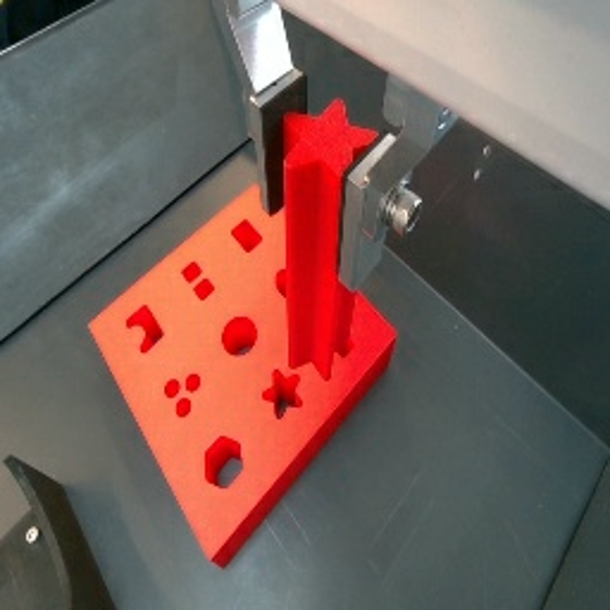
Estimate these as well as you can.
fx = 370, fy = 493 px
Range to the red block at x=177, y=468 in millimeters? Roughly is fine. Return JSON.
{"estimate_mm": 321}
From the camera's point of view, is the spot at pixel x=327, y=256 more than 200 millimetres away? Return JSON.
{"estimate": false}
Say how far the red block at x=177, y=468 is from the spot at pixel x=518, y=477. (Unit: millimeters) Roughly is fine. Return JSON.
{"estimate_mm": 318}
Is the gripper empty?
No, it is holding a red star-shaped peg.
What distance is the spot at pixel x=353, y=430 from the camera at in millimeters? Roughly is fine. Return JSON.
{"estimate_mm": 380}
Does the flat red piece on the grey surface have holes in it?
Yes, several shaped holes.
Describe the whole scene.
A metal gripper holds a tall red peg with a star-shaped cross-section above a red board. The board has holes of various shapes, including a star, a circle and a hexagon, and rests on a dark grey surface with grey walls around it.
